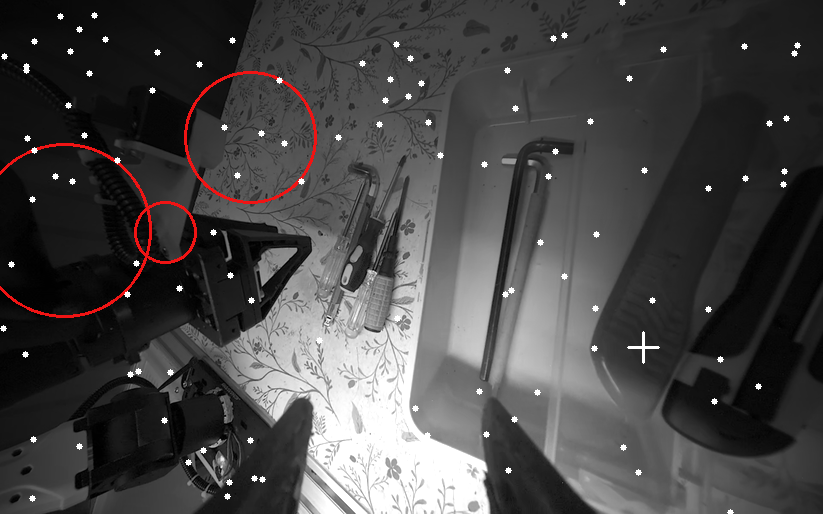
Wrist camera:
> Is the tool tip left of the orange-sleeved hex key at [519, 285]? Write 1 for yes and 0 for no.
1
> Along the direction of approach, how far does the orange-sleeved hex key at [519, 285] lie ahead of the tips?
About 14.4 cm.
